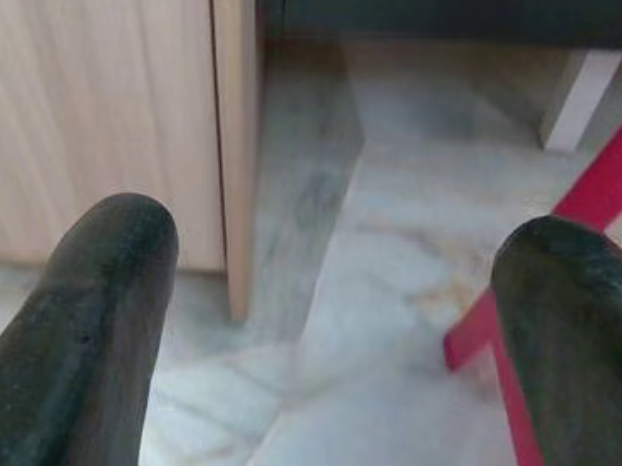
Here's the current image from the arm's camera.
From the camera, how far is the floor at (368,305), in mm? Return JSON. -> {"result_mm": 681}
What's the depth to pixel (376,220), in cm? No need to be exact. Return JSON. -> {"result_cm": 75}
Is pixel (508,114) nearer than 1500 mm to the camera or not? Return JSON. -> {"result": true}
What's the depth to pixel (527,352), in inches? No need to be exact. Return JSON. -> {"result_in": 4}
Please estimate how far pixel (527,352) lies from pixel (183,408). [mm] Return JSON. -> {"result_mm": 542}
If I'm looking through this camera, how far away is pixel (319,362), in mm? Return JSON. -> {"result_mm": 635}
